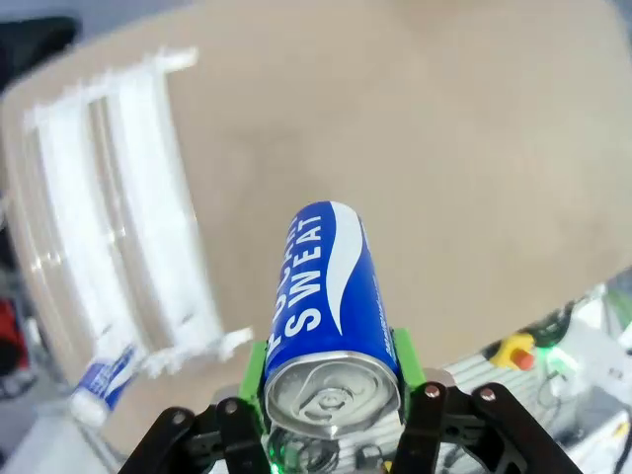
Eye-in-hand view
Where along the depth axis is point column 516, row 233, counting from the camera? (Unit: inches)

19.5in

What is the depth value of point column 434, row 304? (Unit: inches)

19.4in

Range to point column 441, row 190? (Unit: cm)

46.1cm

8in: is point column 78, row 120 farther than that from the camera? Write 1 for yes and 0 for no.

1

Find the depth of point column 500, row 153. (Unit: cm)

46.4cm

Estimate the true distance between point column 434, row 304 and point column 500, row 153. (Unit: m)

0.242m

